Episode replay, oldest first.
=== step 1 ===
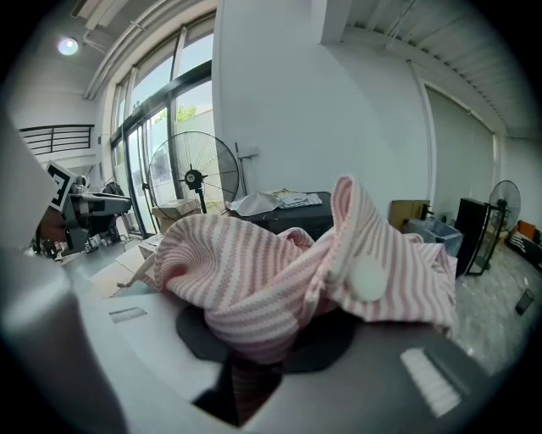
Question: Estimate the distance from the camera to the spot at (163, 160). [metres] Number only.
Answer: 1.663

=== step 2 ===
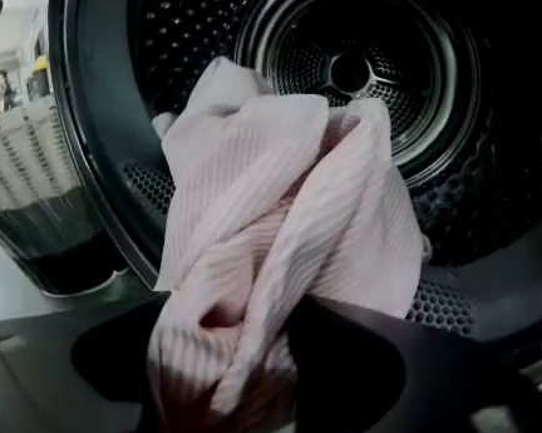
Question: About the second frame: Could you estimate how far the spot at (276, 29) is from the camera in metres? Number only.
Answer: 0.313

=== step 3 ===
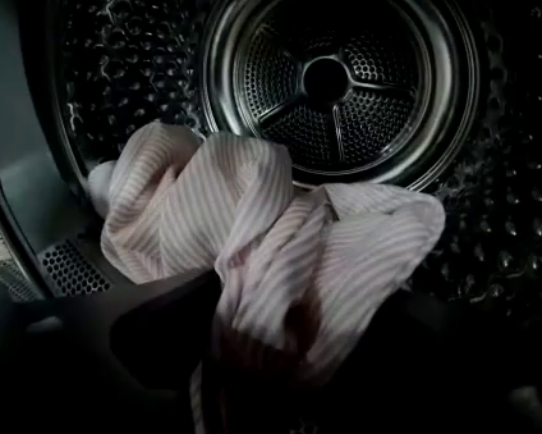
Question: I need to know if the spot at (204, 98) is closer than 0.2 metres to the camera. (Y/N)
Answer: N

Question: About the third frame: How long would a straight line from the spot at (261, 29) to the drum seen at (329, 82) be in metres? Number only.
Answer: 0.169

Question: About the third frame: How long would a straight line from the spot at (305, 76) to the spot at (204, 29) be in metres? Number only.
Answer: 0.221

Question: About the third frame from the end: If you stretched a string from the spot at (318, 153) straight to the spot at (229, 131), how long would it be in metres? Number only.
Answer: 0.856

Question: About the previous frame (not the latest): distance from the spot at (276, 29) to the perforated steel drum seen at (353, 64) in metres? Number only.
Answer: 0.185

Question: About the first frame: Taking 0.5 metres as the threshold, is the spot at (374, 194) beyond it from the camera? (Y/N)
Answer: Y

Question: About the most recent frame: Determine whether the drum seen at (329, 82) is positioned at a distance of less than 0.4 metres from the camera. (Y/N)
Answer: Y

